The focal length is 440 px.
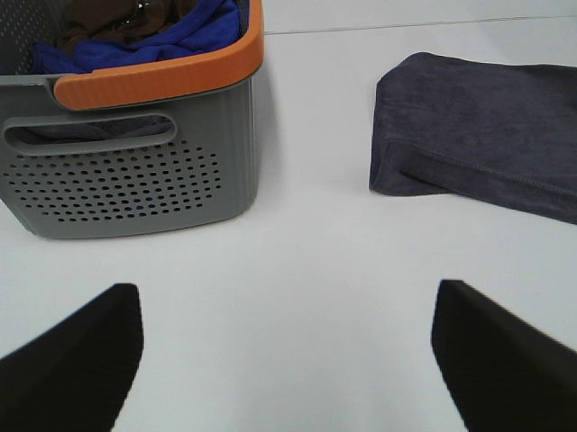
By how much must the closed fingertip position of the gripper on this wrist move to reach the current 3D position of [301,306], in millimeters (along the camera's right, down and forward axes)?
(13, 65, 268)

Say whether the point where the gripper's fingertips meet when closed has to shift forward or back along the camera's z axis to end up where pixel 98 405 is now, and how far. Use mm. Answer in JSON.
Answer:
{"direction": "back", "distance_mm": 25}

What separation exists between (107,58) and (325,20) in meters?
0.358

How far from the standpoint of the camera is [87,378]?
9.0cm

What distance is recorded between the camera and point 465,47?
2.190 feet

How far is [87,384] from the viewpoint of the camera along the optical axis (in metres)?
0.090

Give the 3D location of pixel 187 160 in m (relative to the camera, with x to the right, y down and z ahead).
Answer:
(-0.082, -0.030, 0.368)

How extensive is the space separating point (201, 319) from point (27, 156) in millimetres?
188

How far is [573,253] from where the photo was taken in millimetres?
425

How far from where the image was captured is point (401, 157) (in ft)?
1.519

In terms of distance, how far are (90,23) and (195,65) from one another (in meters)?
0.359

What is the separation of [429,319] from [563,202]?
0.204 metres

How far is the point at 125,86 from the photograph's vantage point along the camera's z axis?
0.292 meters

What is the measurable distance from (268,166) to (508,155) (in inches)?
10.81

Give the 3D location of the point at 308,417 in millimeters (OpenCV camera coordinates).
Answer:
(16, 163, 330)

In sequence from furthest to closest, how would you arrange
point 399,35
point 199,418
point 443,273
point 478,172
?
1. point 399,35
2. point 478,172
3. point 443,273
4. point 199,418

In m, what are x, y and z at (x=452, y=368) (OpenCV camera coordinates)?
(0.041, 0.043, 0.111)

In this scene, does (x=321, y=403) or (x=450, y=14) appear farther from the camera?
(x=450, y=14)

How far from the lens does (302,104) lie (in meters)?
0.577

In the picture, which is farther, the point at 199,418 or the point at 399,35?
the point at 399,35

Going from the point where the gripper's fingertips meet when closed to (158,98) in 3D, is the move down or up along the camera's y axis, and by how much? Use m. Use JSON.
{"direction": "up", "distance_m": 0.098}

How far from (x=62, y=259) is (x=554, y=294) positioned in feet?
1.471

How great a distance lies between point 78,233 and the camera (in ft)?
1.391

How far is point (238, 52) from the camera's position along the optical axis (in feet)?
0.994

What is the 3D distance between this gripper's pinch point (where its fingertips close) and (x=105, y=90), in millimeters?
230

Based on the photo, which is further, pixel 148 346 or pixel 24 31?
pixel 24 31

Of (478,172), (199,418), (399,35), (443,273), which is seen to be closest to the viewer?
(199,418)
